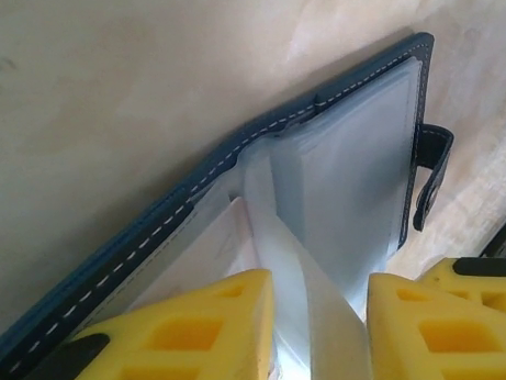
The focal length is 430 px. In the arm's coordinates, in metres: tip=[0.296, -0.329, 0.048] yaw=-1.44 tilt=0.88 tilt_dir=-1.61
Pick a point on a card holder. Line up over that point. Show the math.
Card holder: at (326, 164)
Going straight down, the gripper lands at: (250, 240)
Error right in the image ≈ 0.026 m
Error up in the image ≈ 0.011 m
Image right, in the arm's axes = (cos(yaw), sin(yaw)) = (cos(-1.44), sin(-1.44)) = (0.130, -0.991)
Image up, in the arm's axes = (-sin(yaw), cos(yaw)) = (0.991, 0.130)
Move = error right × image right + error up × image up = 0.026 × (0.130, -0.991) + 0.011 × (0.991, 0.130) = (0.014, -0.024) m
Target = tip + move = (0.296, -0.329) + (0.014, -0.024) = (0.310, -0.353) m
Distance to move = √(0.014² + (-0.024)²) = 0.028 m
Already lined up (within 0.02 m)? 0.028 ≥ 0.02, so no
